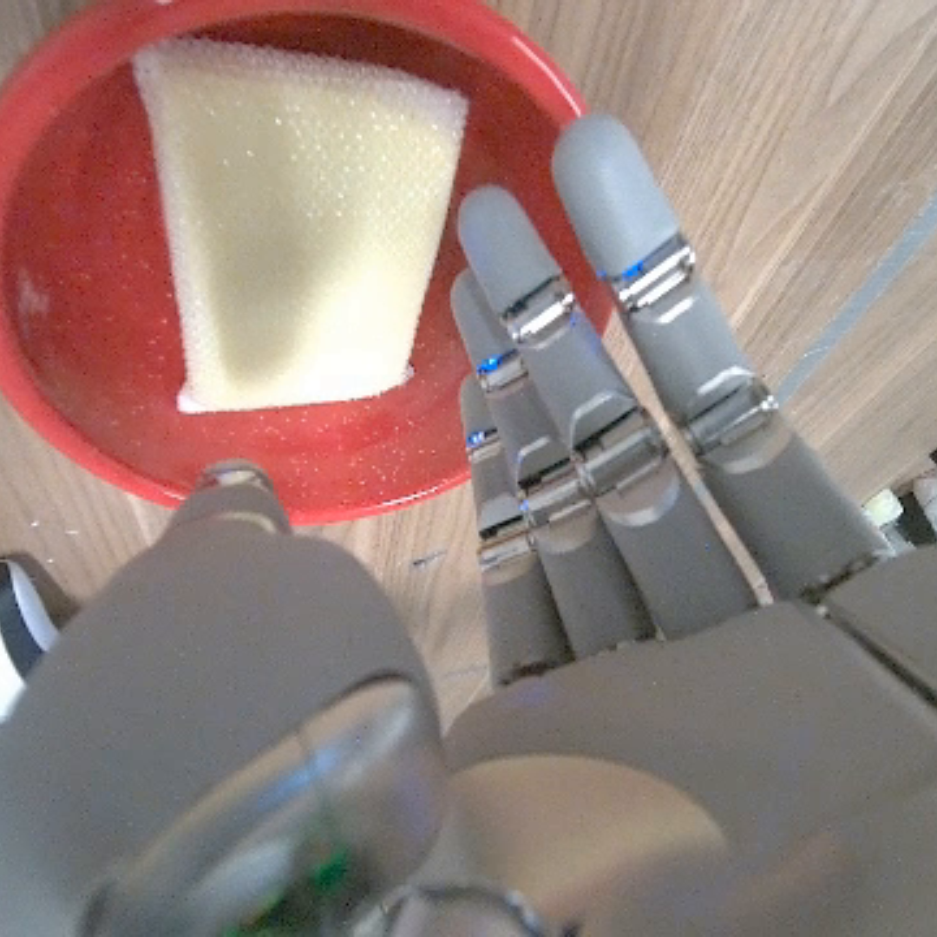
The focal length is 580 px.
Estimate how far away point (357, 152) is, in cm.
13.9
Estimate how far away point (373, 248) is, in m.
0.16
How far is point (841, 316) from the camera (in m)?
0.31
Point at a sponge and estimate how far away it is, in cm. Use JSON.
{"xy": [305, 141], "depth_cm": 13.3}
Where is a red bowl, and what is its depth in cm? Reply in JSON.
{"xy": [55, 217], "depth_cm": 13.3}
